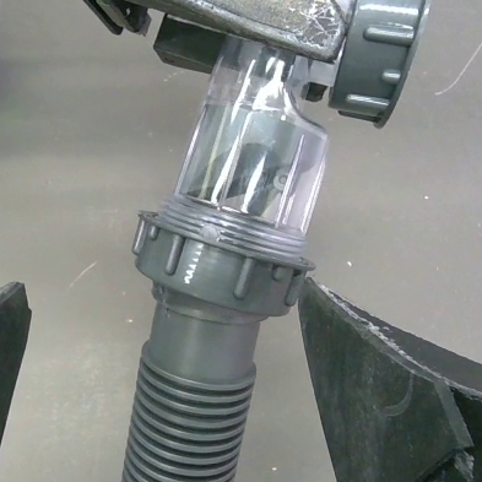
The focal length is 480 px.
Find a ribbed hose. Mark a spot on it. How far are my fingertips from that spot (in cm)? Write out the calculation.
Where the fingertips would meet: pixel (165, 292), depth ≈ 14.9 cm
Ribbed hose: pixel (187, 428), depth ≈ 16.6 cm
Ahead = object depth − fingertip depth = 16.6 − 14.9 = 1.7 cm
Right of the fingertips ≈ 0.7 cm
Down from the fingertips ≈ 5.0 cm
Distance = √(ahead² + right² + down²) = √(1.7² + 0.7² + 5.0²) = 5.3 cm
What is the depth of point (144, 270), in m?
0.169
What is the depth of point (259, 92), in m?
0.163
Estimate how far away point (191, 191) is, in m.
0.166
